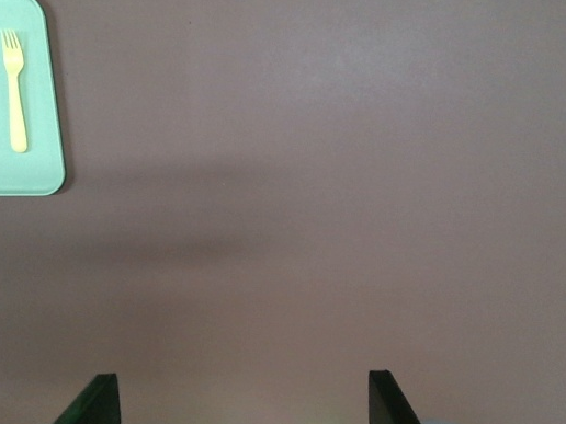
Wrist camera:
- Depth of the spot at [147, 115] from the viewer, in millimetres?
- 577 millimetres
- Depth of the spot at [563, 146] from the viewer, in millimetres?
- 591 millimetres
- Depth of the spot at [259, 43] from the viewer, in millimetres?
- 555 millimetres
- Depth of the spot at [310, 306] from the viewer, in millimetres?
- 650 millimetres
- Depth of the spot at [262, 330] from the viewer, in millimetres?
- 660 millimetres
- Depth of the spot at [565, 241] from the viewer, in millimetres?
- 626 millimetres
